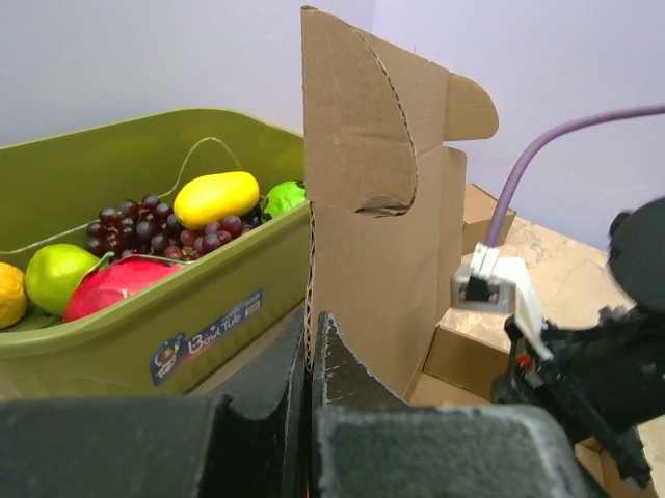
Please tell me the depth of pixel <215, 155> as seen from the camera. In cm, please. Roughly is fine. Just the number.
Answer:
56
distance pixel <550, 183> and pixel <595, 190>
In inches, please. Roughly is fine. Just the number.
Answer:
3
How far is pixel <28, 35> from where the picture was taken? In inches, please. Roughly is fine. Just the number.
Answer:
15
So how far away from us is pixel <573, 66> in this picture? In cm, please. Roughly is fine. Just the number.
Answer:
65
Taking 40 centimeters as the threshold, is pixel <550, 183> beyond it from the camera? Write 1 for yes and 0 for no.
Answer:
1
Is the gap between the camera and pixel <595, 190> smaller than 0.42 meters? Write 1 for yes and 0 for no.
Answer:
0
